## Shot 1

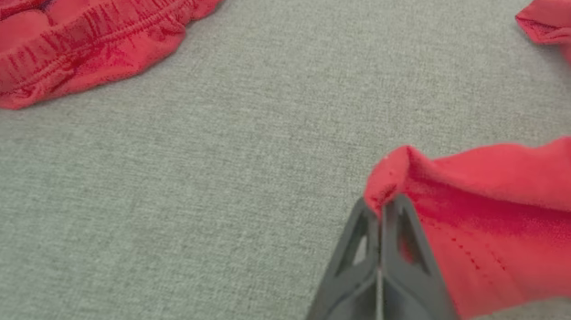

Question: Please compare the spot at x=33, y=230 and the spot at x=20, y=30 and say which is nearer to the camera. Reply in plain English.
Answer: Of the spot at x=20, y=30 and the spot at x=33, y=230, the one nearer the lens is the spot at x=33, y=230.

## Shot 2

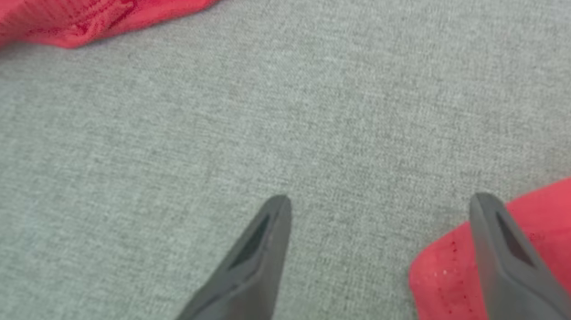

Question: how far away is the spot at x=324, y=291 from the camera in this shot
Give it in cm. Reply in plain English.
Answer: From the lens, the spot at x=324, y=291 is about 13.3cm away.

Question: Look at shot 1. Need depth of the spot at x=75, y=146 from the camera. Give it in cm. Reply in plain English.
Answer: Looking through the camera, the spot at x=75, y=146 is about 21.2cm away.

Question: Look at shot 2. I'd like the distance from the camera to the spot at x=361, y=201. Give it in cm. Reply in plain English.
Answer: The estimated depth of the spot at x=361, y=201 from the camera is 14.5cm.

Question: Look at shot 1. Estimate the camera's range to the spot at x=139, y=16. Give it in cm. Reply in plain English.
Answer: The depth of the spot at x=139, y=16 is 23.9cm.

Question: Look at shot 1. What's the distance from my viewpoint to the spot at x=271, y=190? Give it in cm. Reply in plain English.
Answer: Relative to the camera, the spot at x=271, y=190 sits at a depth of 18.7cm.

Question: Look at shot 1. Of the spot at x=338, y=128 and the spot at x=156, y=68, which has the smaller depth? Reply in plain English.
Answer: Comparing the spot at x=338, y=128 and the spot at x=156, y=68, the smaller distance from the camera belongs to the spot at x=338, y=128.

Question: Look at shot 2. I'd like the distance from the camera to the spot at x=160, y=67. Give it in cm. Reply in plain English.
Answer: Measured from the camera, the spot at x=160, y=67 is 18.8cm away.

